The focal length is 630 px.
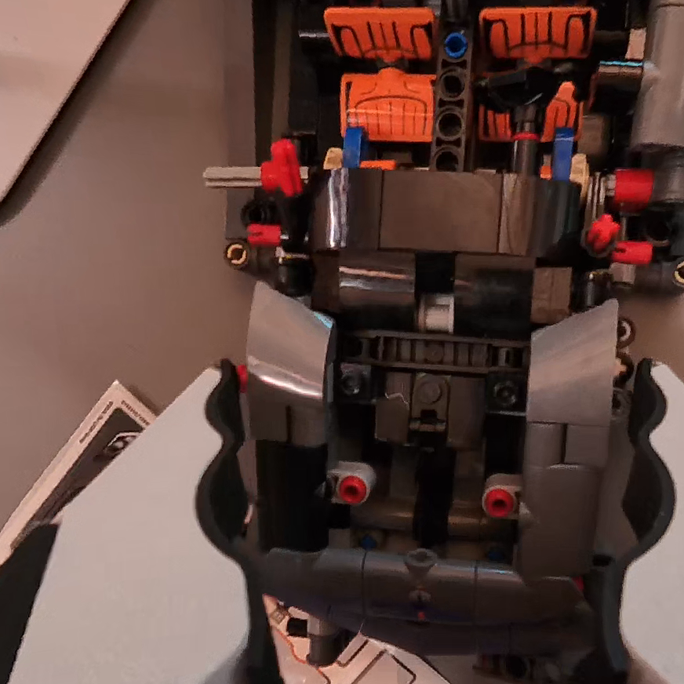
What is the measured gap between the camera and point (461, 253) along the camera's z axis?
0.129 m

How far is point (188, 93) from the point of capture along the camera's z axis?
0.639 ft

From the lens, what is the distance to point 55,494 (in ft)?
0.648

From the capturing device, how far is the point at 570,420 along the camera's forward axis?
114 millimetres

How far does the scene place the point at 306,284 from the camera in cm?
14.5

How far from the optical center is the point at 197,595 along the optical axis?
7.7 centimetres

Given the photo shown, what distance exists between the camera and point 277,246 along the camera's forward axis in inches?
6.14

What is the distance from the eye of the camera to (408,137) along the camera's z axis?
14.7 centimetres

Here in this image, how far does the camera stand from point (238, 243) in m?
0.171
